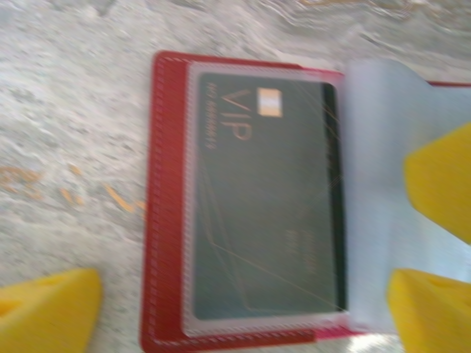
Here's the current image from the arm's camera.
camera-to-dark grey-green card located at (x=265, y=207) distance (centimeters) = 10.1
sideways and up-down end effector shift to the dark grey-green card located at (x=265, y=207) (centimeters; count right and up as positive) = +0.8, +1.9
